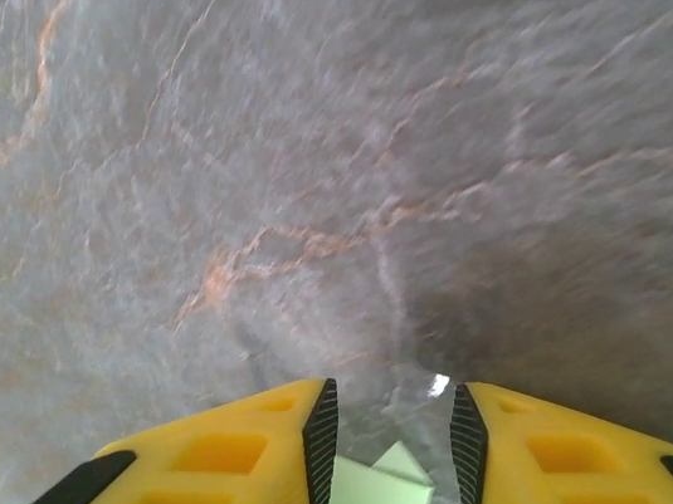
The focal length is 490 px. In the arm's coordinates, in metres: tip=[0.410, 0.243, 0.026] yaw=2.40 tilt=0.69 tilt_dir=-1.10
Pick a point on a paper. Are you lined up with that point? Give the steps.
Paper: at (390, 490)
Where the gripper would land, going straight down: (421, 383)
Gap right in the image ≈ -0.008 m
Gap up in the image ≈ -0.029 m
Image right, in the arm's axes = (cos(yaw), sin(yaw)) = (cos(2.40), sin(2.40)) = (-0.737, 0.675)
Image up, in the arm's axes = (-sin(yaw), cos(yaw)) = (-0.675, -0.737)
Move = gap right * image right + gap up * image up = -0.008 * (-0.737, 0.675) + (-0.029) * (-0.675, -0.737) = (0.025, 0.016) m
Goal = tip + move = (0.410, 0.243) + (0.025, 0.016) = (0.435, 0.259) m
Length of the move = sqrt(0.025^2 + 0.016^2) = 0.030 m
Lined up (within 0.02 m)? 0.030 >= 0.02, so no
